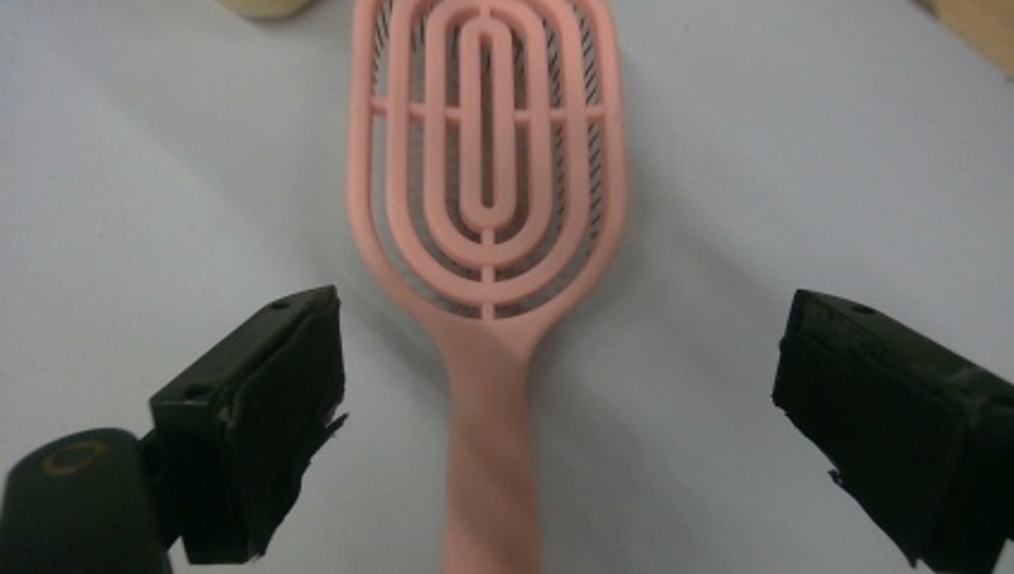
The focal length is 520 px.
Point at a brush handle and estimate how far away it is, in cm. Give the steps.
Pixel: (491, 544)
Opposite edges: (450, 456), (532, 456)
Apparent size = 532 - 450 = 82 px
True size: about 2.1 cm
Depth = focal length * true size / apparent size = 520 * 2.1 / 82 = 13.3 cm
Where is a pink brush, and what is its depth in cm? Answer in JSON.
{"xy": [486, 166], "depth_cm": 14.0}
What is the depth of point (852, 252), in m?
0.178
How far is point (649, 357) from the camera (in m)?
0.165
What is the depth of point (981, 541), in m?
0.062
